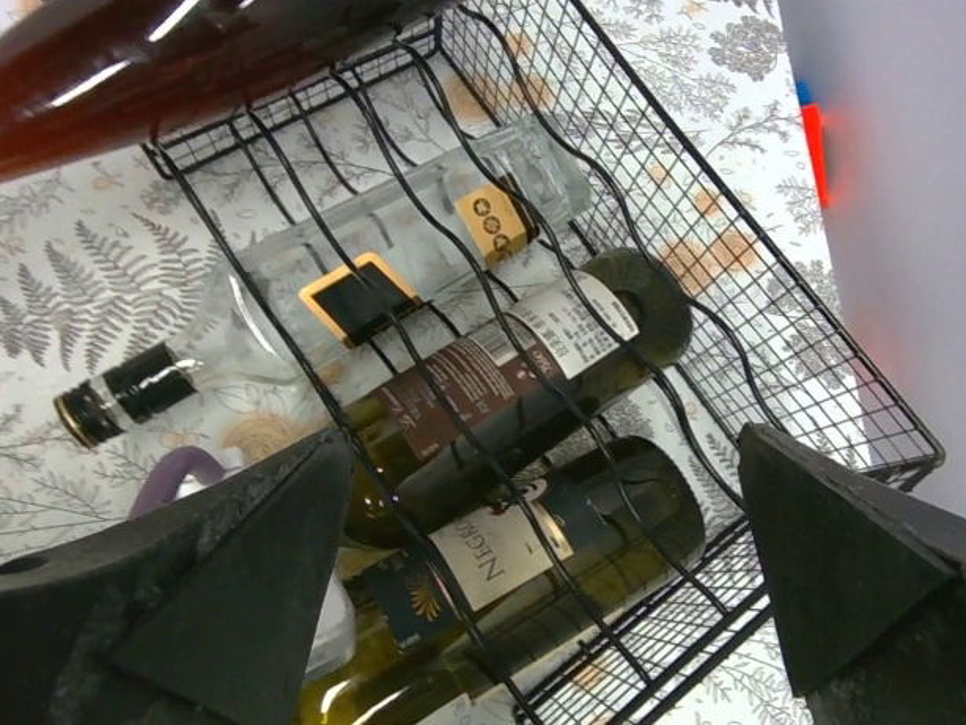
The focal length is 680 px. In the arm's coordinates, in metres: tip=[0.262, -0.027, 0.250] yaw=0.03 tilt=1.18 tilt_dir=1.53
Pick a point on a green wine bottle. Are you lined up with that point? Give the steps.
Green wine bottle: at (436, 472)
Going straight down, the gripper lands at: (485, 505)
Gap right in the picture ≈ -0.023 m
Gap up in the picture ≈ 0.014 m
Picture right, in the arm's axes = (cos(yaw), sin(yaw)) = (cos(0.03), sin(0.03)) = (1.000, 0.030)
Picture up, in the arm's axes = (-sin(yaw), cos(yaw)) = (-0.030, 1.000)
Move = gap right · picture right + gap up · picture up = -0.023 · (1.000, 0.030) + 0.014 · (-0.030, 1.000) = (-0.023, 0.013) m
Goal = tip + move = (0.262, -0.027) + (-0.023, 0.013) = (0.239, -0.014) m
Distance to move = √((-0.023)² + 0.013²) = 0.026 m
Lined up (within 0.02 m)? 0.026 ≥ 0.02, so no
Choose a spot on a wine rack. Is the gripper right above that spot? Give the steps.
Wine rack: at (831, 409)
Going straight down, the gripper lands at: (485, 505)
Gap right in the picture ≈ 0.229 m
Gap up in the picture ≈ 0.069 m
Picture right, in the arm's axes = (cos(yaw), sin(yaw)) = (cos(0.03), sin(0.03)) = (1.000, 0.030)
Picture up, in the arm's axes = (-sin(yaw), cos(yaw)) = (-0.030, 1.000)
Move = gap right · picture right + gap up · picture up = 0.229 · (1.000, 0.030) + 0.069 · (-0.030, 1.000) = (0.227, 0.076) m
Goal = tip + move = (0.262, -0.027) + (0.227, 0.076) = (0.489, 0.049) m
Distance to move = √(0.227² + 0.076²) = 0.239 m
Lined up (within 0.02 m)? 0.239 ≥ 0.02, so no
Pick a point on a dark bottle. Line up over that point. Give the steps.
Dark bottle: at (159, 47)
Going straight down, the gripper lands at: (485, 505)
Gap right in the picture ≈ -0.133 m
Gap up in the picture ≈ 0.160 m
Picture right, in the arm's axes = (cos(yaw), sin(yaw)) = (cos(0.03), sin(0.03)) = (1.000, 0.030)
Picture up, in the arm's axes = (-sin(yaw), cos(yaw)) = (-0.030, 1.000)
Move = gap right · picture right + gap up · picture up = -0.133 · (1.000, 0.030) + 0.160 · (-0.030, 1.000) = (-0.138, 0.156) m
Goal = tip + move = (0.262, -0.027) + (-0.138, 0.156) = (0.124, 0.129) m
Distance to move = √((-0.138)² + 0.156²) = 0.208 m
Lined up already (within 0.02 m)? 0.208 ≥ 0.02, so no
